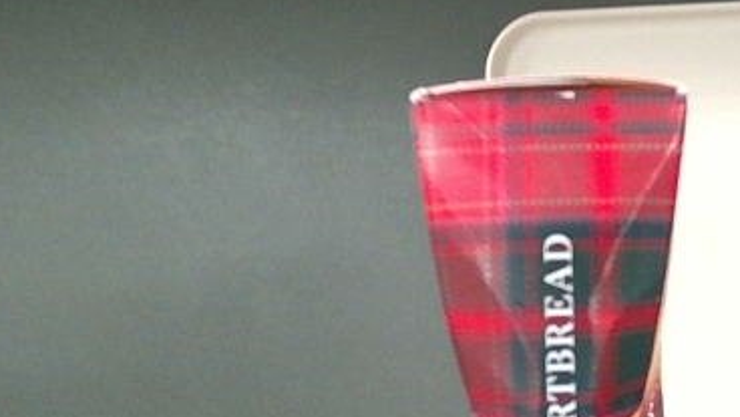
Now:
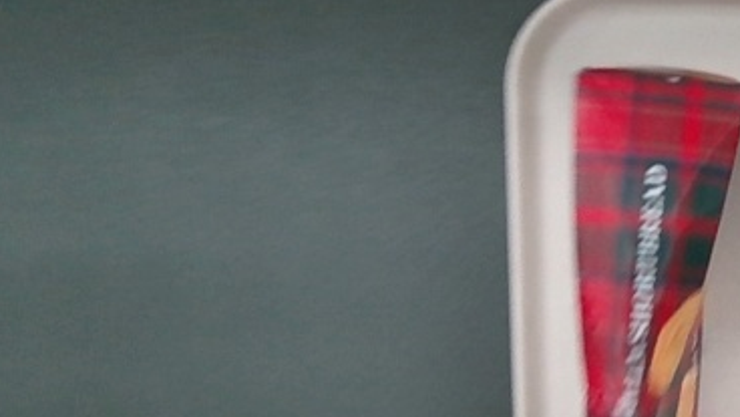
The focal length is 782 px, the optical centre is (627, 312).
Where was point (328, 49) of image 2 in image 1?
[368, 62]
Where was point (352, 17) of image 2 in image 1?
[383, 41]
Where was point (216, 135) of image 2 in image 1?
[298, 122]
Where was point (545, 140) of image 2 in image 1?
hidden
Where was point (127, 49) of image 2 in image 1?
[237, 70]
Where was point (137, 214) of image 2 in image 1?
[247, 176]
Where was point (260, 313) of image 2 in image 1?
[332, 236]
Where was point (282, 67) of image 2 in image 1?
[339, 75]
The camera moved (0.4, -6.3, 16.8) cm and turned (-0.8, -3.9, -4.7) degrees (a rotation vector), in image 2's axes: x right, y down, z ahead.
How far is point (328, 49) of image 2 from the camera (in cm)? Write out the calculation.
Match in image 1: (368, 62)
Lens distortion: small
Without the rotation = (368, 62) rotated by (0.8, 3.9, 4.7) degrees = (446, 37)
Parallax in x = 446 - 328 = 118 px
Pixels from centre = 446 - 627 = -181 px
Depth = (focal length * move right - pixels from centre * move ahead) / parallax = (782 * 0.4 - (-181) * 16.8) / 118 = (312.8 - (-3040.8)) / 118 = 3353.6 / 118 = 28.4 cm
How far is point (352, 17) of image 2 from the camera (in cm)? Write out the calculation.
Match in image 1: (383, 41)
Lens distortion: small
Without the rotation = (383, 41) rotated by (0.8, 3.9, 4.7) degrees = (462, 17)
Parallax in x = 462 - 352 = 110 px
Pixels from centre = 462 - 627 = -165 px
Depth = (focal length * move right - pixels from centre * move ahead) / parallax = (782 * 0.4 - (-165) * 16.8) / 110 = (312.8 - (-2772)) / 110 = 3084.8 / 110 = 28.0 cm
